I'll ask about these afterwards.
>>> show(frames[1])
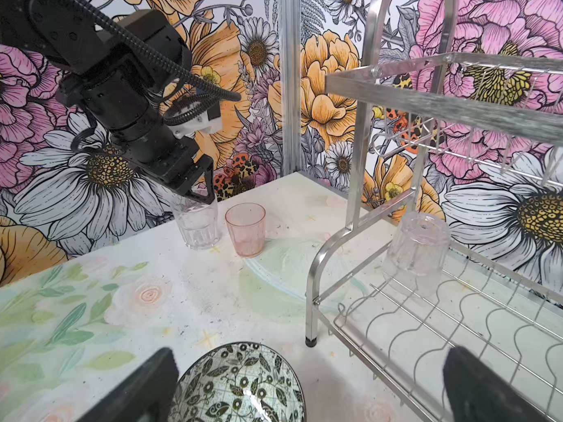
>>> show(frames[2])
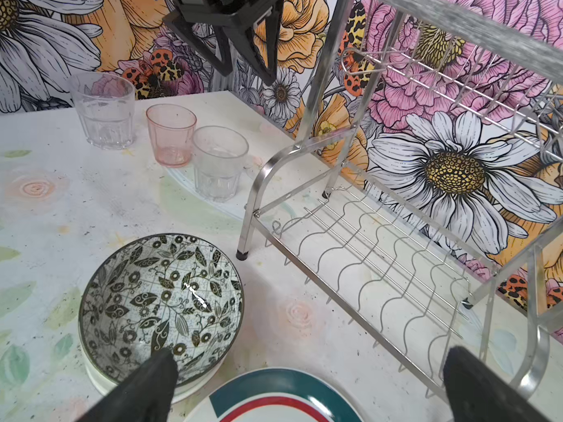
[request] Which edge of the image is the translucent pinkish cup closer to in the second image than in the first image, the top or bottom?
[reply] top
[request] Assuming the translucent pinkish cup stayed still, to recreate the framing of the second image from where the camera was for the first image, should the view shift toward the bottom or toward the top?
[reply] toward the bottom
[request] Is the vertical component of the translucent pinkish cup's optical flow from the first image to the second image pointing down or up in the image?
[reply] up
